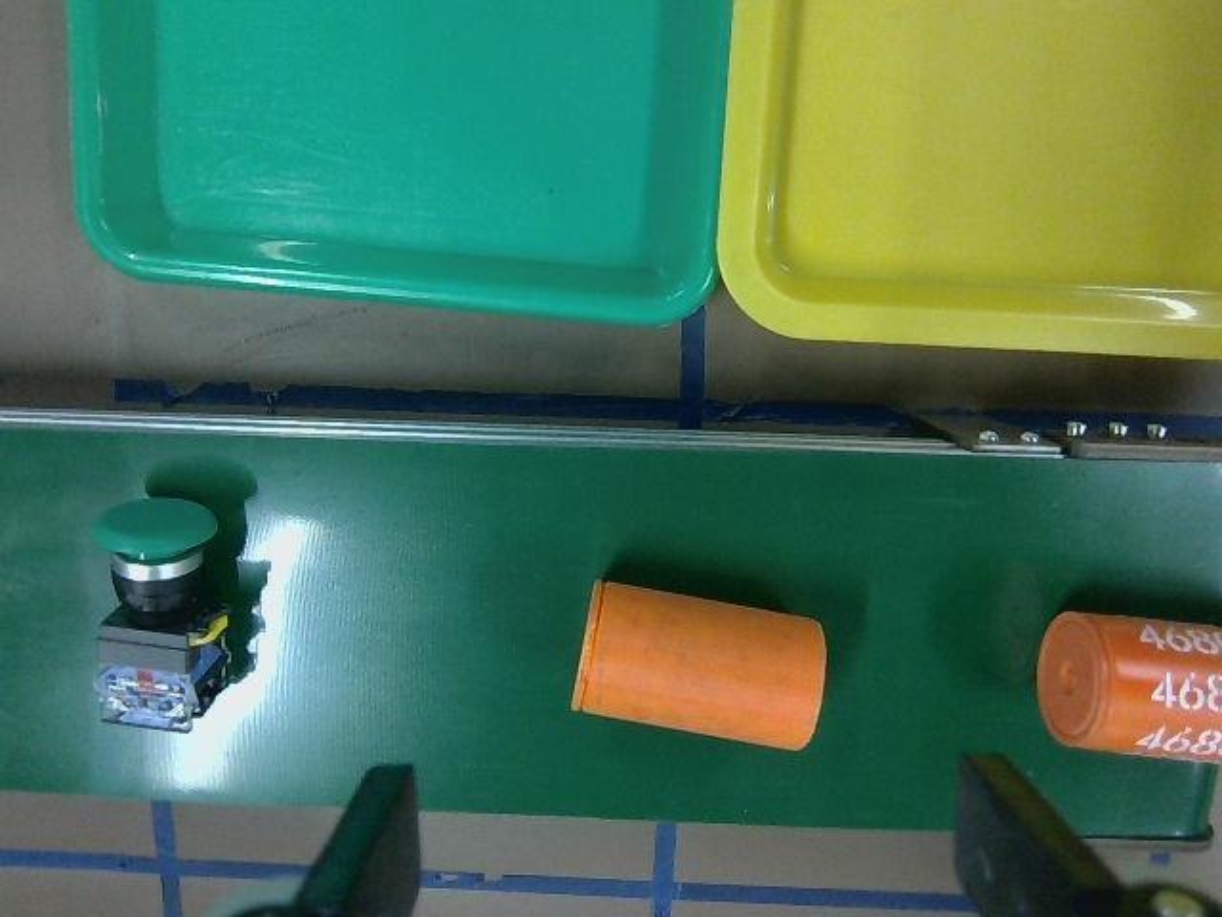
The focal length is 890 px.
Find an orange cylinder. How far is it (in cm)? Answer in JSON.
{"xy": [673, 660], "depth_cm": 29.6}
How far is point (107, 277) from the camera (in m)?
0.371
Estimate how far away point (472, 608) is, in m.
0.323
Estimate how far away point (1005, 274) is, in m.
0.358
